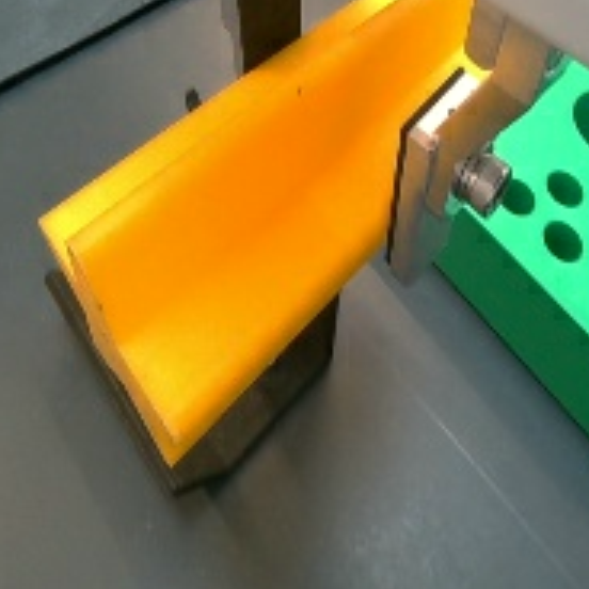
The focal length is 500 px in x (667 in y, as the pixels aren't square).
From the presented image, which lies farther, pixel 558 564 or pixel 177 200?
pixel 558 564

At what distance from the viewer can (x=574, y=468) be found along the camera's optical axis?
0.884ft

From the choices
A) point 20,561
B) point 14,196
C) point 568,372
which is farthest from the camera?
point 14,196

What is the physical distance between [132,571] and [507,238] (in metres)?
0.233

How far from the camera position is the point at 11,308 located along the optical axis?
1.005 ft

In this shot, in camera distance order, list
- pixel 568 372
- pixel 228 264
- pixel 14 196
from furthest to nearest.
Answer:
pixel 14 196 → pixel 568 372 → pixel 228 264

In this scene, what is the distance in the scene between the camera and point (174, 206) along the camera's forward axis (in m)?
0.132

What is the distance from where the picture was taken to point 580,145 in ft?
0.992

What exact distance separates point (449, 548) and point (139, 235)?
8.01 inches

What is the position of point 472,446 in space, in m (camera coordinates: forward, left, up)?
(0.275, -0.098, -0.063)

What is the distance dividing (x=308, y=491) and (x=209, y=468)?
0.053 m

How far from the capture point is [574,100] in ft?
1.052

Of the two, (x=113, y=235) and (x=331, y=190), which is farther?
(x=331, y=190)

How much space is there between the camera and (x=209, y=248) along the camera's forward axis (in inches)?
5.62

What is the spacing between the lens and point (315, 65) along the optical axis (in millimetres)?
153

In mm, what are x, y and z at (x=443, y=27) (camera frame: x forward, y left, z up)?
(183, -56, 76)

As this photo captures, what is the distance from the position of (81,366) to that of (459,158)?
243mm

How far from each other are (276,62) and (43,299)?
8.67 inches

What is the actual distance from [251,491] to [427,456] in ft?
0.314

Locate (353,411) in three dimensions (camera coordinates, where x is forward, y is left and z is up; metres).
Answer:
(0.282, -0.033, -0.049)

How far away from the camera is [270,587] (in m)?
0.245

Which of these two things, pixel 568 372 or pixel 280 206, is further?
pixel 568 372

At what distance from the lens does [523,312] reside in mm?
277
